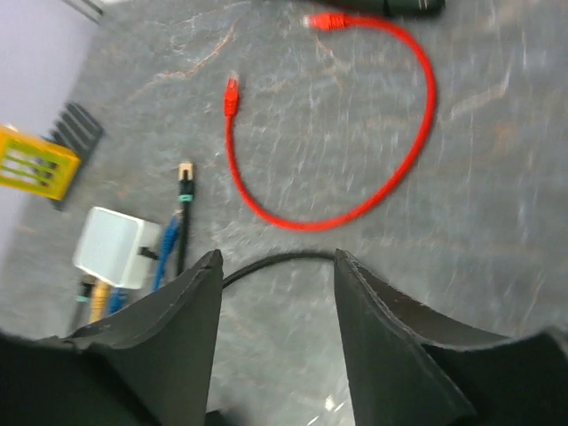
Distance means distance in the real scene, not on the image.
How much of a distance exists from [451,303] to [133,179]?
35.9 cm

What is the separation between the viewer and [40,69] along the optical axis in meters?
0.623

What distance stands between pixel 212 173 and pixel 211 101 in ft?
0.274

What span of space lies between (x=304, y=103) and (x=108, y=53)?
15.66 inches

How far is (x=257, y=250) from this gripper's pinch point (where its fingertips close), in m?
0.164

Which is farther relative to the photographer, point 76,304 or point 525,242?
point 76,304

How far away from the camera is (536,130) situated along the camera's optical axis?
21.9 centimetres

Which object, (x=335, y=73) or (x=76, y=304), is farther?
(x=76, y=304)

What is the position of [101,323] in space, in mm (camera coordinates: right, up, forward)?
(-39, -23, 80)

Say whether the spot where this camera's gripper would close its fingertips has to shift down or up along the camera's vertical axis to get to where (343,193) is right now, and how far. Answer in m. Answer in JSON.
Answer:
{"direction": "up", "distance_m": 0.032}

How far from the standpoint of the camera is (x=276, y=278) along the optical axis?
0.294 meters

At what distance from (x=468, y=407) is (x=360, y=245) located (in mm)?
213

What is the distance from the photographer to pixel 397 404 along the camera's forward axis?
0.230ft

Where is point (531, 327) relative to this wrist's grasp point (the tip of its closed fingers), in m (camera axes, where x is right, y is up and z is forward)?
(0.130, -0.042, 0.048)

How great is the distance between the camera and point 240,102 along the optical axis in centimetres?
37.0

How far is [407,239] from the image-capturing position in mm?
245

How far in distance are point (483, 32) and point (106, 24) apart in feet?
1.863

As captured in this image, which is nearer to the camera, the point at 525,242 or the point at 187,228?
the point at 525,242

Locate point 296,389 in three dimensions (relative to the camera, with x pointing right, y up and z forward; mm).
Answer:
(9, -121, 261)

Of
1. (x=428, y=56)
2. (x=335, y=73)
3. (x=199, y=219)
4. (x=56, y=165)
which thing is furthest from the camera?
(x=56, y=165)

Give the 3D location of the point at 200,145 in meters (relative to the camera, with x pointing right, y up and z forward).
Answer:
(-0.085, 0.068, 0.388)

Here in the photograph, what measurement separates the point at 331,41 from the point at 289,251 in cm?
18.1

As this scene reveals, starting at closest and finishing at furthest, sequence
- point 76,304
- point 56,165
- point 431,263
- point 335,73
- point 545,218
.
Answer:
point 545,218, point 431,263, point 335,73, point 76,304, point 56,165

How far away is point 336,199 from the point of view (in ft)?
0.926

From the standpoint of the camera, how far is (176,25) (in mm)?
477

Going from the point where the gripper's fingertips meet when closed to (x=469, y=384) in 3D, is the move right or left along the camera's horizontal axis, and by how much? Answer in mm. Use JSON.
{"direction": "right", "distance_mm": 26}

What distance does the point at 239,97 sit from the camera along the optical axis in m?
0.373
